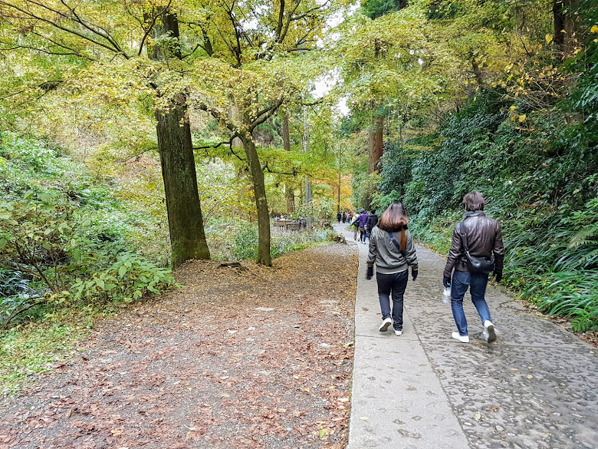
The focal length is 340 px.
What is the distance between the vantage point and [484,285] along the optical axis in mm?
3980

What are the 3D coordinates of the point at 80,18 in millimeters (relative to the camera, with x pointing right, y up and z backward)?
(-4283, 4035, -6562)

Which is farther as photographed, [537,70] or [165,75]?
[537,70]

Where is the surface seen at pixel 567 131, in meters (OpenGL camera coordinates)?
(4.99, 1.72, -6.23)

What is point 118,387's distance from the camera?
313 cm

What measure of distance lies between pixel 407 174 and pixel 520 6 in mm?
11259

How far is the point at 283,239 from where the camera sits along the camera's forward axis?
15469 mm

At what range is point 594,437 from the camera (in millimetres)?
2307

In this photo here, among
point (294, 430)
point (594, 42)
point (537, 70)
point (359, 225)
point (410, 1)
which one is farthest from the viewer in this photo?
point (359, 225)

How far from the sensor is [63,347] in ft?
12.8

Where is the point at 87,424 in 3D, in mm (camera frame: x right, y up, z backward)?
(-1644, -1546, -2602)

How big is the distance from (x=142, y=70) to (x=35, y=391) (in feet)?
17.8

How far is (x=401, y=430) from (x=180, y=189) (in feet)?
24.1

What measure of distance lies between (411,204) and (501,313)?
14.7m

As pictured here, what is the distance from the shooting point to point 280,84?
7.46 meters

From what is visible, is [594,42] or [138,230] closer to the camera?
[594,42]

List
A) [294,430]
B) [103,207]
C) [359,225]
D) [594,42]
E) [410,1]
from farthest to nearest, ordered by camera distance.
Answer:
[359,225], [103,207], [410,1], [594,42], [294,430]

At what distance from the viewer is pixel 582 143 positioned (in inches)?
231

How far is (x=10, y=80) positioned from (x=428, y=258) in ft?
39.7

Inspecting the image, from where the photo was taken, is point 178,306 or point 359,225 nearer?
point 178,306

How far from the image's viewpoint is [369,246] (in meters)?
4.36

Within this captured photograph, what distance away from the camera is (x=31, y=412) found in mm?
2721

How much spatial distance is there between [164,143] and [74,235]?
12.3ft
